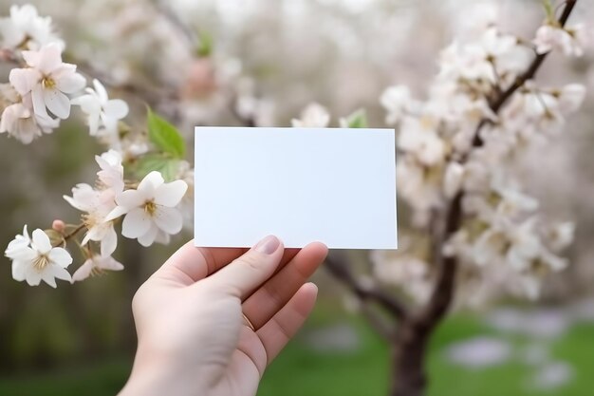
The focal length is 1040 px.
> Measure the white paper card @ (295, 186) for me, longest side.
89 millimeters
